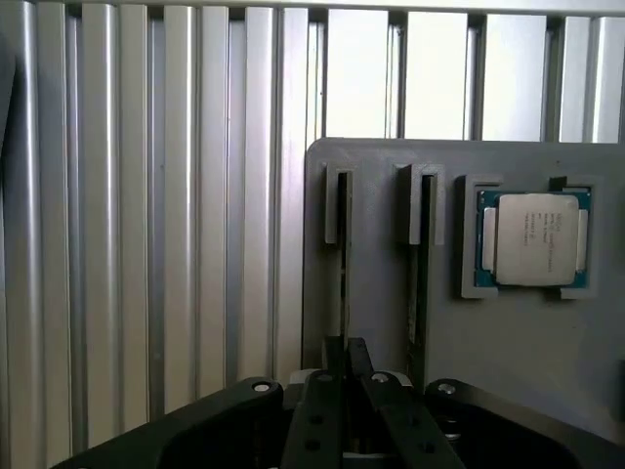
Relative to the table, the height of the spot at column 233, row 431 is 10.5 cm.
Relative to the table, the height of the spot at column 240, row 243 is 0.0 cm.
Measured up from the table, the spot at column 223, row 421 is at 10.8 cm.
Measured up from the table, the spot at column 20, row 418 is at 0.0 cm.
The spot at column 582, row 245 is 2.0 cm above the table.
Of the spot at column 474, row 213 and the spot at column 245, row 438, the spot at column 245, row 438 is higher.
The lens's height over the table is 19.5 cm.
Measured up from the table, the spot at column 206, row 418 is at 11.1 cm.
